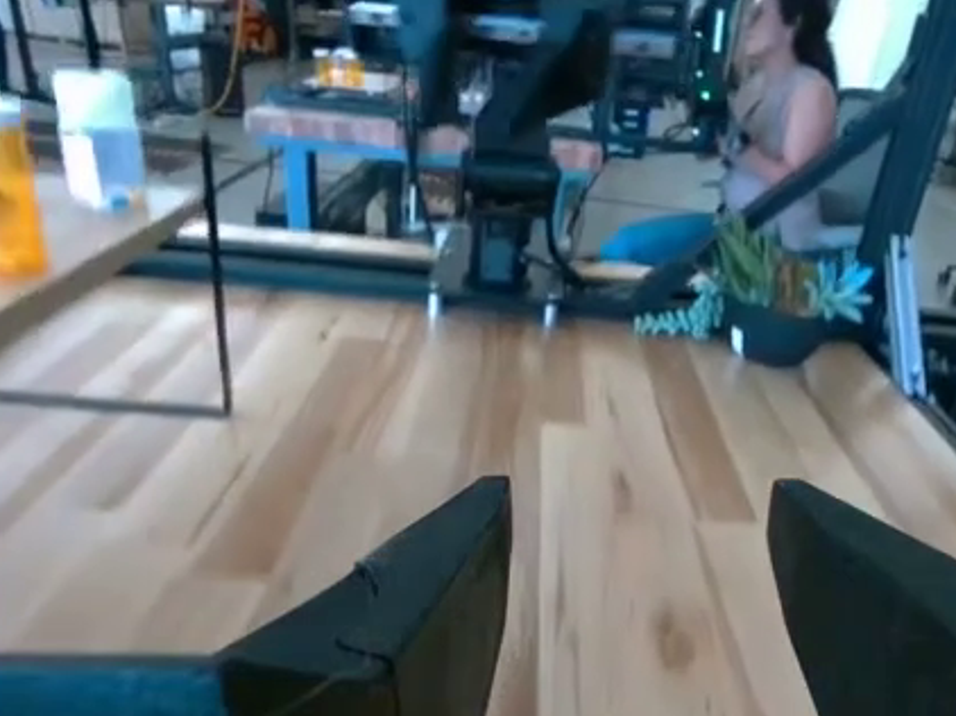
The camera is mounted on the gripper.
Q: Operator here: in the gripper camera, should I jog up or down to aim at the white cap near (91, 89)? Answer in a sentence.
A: To face the white cap near (91, 89) head-on, the arm should shift in its camera frame up.
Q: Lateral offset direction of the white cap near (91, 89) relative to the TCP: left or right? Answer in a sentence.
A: To line up with the white cap near (91, 89), the gripper must shift left.
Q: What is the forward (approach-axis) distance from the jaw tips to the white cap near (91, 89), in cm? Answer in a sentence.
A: Only counting the approach direction, the white cap near (91, 89) is forward of the fingertip plane by 27.7 cm.
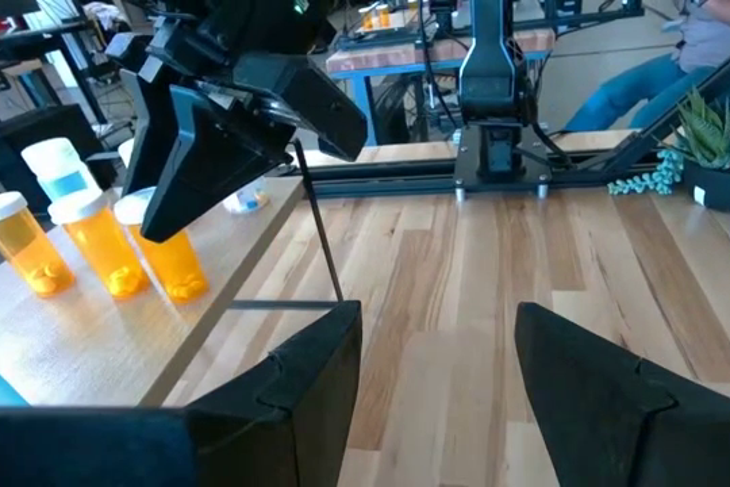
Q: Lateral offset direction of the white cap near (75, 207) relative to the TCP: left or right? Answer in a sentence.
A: To line up with the white cap near (75, 207), the gripper must shift left.
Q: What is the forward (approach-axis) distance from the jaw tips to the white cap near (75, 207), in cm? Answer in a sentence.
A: Only counting the approach direction, the white cap near (75, 207) is forward of the fingertip plane by 12.5 cm.
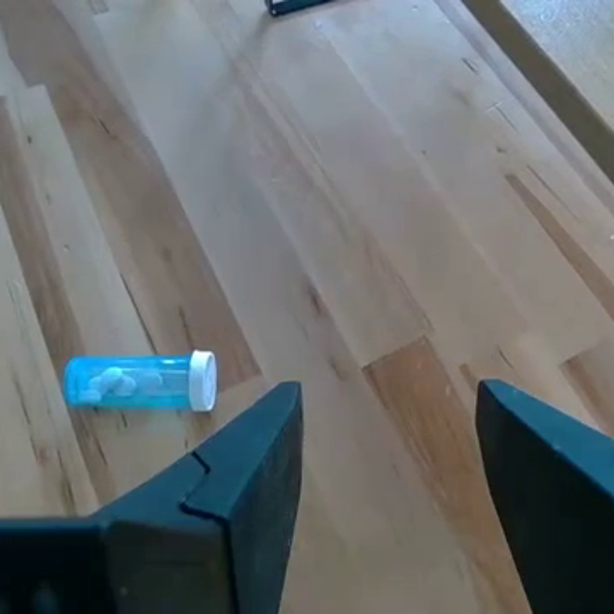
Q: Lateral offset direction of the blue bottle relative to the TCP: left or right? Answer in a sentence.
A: To line up with the blue bottle, the gripper must shift left.
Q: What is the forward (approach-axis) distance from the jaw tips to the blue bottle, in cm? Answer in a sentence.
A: Only counting the approach direction, the blue bottle is forward of the fingertip plane by 12.2 cm.
